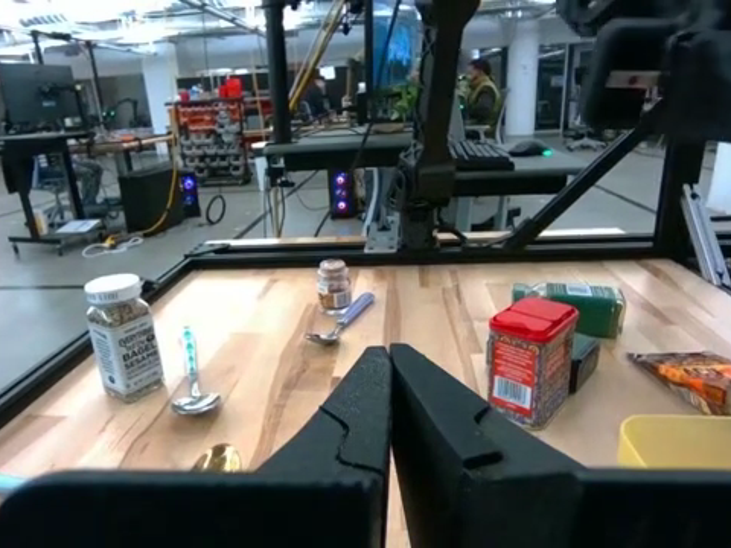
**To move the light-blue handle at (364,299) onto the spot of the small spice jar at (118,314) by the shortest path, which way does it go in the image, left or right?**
left

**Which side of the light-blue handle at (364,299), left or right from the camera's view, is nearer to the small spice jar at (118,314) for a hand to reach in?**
left

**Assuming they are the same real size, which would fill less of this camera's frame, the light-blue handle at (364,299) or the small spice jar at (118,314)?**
the light-blue handle

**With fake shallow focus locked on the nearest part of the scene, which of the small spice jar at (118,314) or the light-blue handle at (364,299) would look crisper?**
the small spice jar

